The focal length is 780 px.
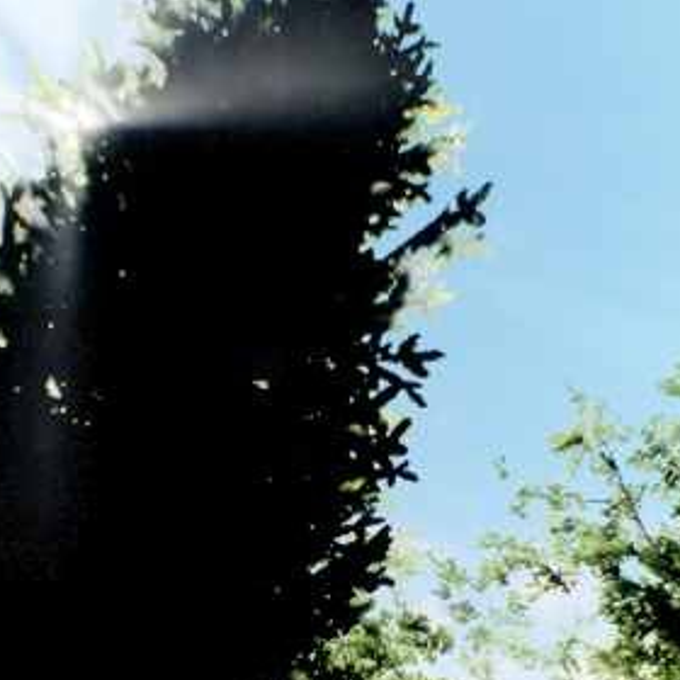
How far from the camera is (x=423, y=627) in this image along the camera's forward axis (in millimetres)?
20284

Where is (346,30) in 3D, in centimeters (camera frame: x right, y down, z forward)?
(9, -349, 1006)

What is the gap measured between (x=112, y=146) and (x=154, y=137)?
1.34 ft

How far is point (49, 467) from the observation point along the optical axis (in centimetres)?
493

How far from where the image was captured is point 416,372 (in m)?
7.59

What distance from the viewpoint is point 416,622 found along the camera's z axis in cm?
2027

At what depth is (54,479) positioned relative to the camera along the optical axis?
4940 mm

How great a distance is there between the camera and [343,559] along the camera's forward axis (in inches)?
240

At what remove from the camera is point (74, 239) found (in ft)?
23.6

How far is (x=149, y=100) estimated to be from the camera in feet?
23.7

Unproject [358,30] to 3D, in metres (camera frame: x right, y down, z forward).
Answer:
(0.23, -3.51, 10.14)

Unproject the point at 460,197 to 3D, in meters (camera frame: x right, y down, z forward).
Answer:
(1.32, -1.46, 8.95)

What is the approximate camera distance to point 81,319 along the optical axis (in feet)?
20.1

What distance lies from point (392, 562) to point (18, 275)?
18.0 metres
